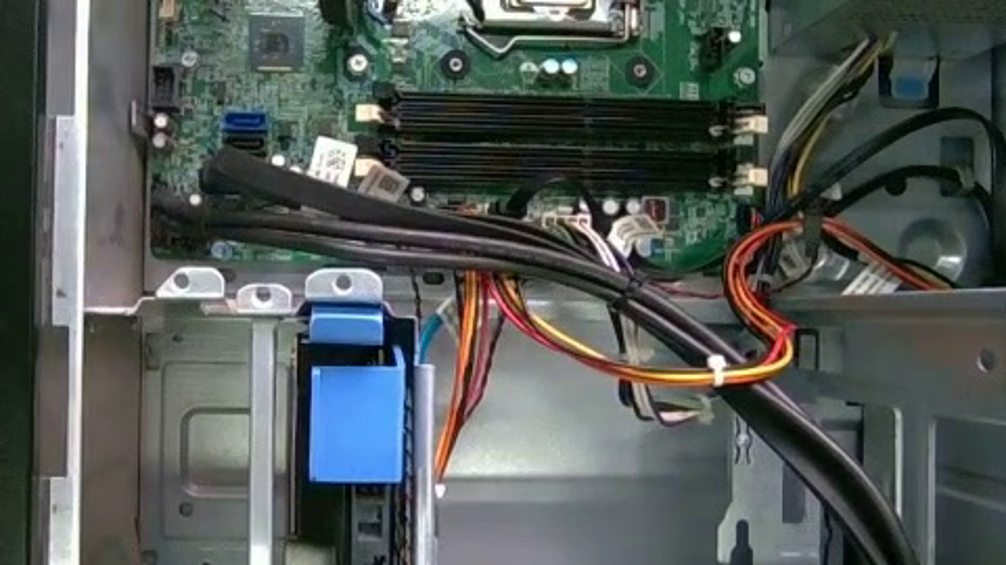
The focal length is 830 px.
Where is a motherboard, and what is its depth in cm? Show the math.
Pixel: (429, 1)
Edges: (153, 31), (760, 31)
Size in the image = 760 - 153 = 607 px
True size ≈ 24.5 cm
Distance = focal length * true size / size in the image = 830 * 24.5 / 607 = 33.5 cm
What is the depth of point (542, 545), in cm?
34.3
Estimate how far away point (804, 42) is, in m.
0.33
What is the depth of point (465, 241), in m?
0.26
